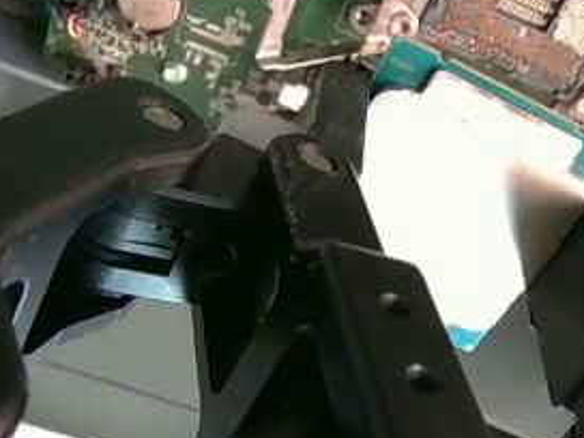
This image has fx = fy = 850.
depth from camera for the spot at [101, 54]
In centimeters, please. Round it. 30 cm, roughly.
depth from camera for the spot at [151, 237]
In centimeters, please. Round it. 11 cm, roughly.
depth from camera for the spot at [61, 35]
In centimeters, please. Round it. 30 cm, roughly.
